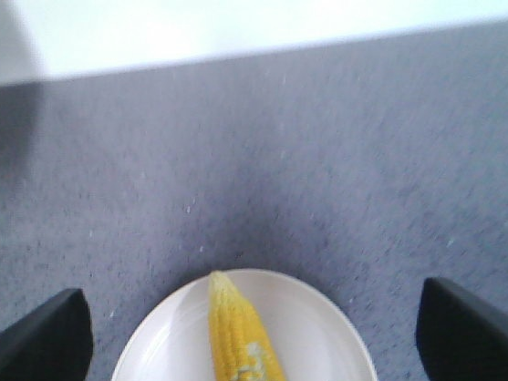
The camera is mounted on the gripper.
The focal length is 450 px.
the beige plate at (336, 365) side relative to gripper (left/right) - right
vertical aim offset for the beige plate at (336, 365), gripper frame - down 7.0 inches
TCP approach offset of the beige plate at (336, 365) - 6.9 inches
